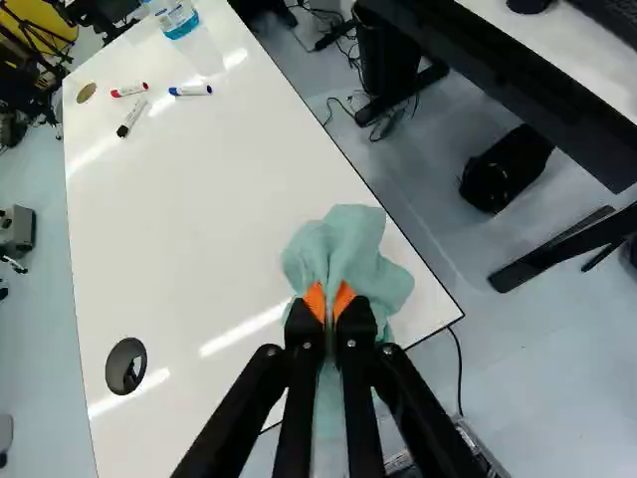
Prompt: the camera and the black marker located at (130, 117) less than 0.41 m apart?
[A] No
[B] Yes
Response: [A] No

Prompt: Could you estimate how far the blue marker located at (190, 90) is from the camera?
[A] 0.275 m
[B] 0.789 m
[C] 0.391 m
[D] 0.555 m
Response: [D] 0.555 m

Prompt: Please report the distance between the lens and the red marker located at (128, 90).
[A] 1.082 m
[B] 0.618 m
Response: [B] 0.618 m

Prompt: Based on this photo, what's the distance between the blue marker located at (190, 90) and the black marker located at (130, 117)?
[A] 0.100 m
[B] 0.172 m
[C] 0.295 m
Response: [B] 0.172 m

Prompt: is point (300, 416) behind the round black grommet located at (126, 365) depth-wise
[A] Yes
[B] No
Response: [B] No

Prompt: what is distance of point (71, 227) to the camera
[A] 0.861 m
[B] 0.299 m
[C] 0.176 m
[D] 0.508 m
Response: [D] 0.508 m

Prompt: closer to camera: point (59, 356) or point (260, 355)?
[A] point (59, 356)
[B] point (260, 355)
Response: [B] point (260, 355)

